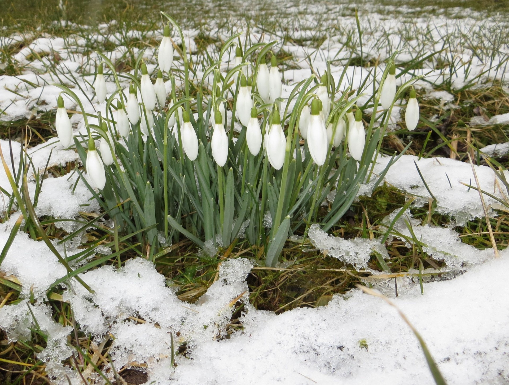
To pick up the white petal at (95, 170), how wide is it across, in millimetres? 8 millimetres.
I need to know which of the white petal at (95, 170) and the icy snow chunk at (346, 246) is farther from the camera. The icy snow chunk.
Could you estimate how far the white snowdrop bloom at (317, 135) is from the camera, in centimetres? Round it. 24 centimetres.
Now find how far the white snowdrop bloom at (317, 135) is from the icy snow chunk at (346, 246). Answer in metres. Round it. 0.08 metres.
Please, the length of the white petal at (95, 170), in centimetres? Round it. 2 centimetres.
